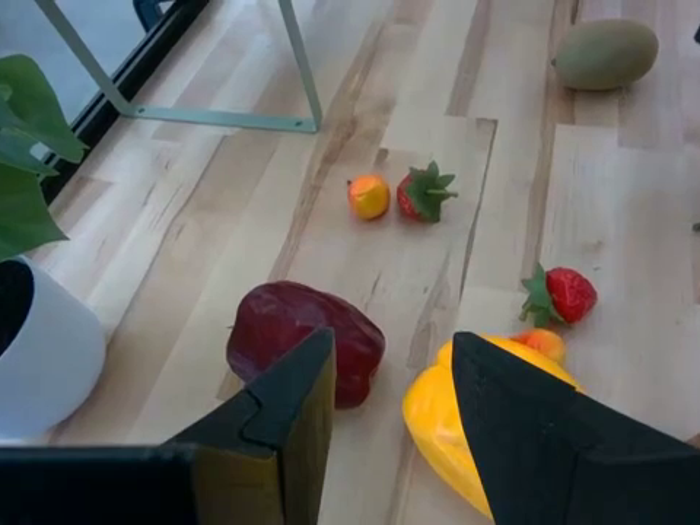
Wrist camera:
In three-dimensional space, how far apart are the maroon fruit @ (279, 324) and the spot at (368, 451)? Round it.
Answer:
3 inches
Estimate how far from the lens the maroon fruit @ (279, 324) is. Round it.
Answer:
9 inches
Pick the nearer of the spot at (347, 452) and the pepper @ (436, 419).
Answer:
the pepper @ (436, 419)
